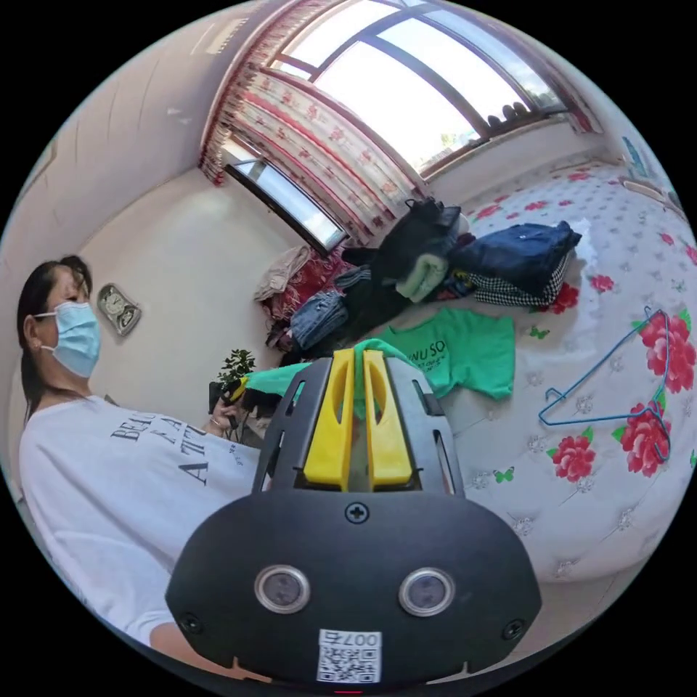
- As seen in the photo, which lies farther from the camera: point [499, 426] or point [318, 232]? Answer in a sentence.
- Point [318, 232] is the farther one.
- Point [239, 319] or point [499, 304], which one's closer? Tell me briefly.
- Point [499, 304], by the look of it.
- What's nearer the camera in this picture, point [295, 498] or point [306, 347]? Tell me briefly.
- Should be point [295, 498].
- Give the 3D distance separating point [239, 319] and point [499, 426]. Tell me briefly.
- approx 2.120 m
- Need depth of point [505, 236] from the camera. Tell me briefly.
- Around 0.477 m.
- Judging from the image, how far is point [505, 236] from point [295, 498]? Tell me briefly.
- ~0.808 m
